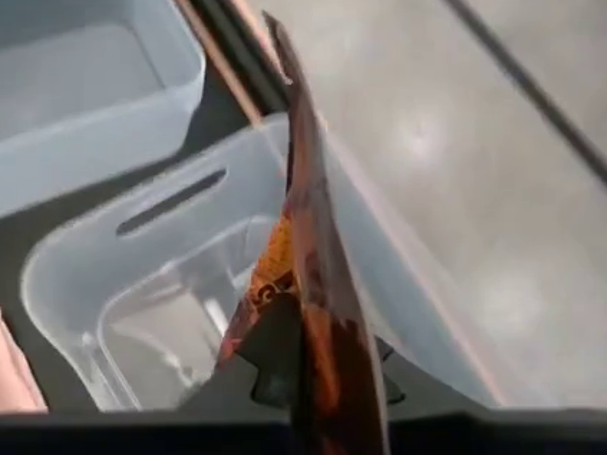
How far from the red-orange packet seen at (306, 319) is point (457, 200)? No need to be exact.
Roughly 1.3 m
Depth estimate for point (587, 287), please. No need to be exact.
Roughly 1.3 m
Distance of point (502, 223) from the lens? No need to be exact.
Roughly 1.3 m
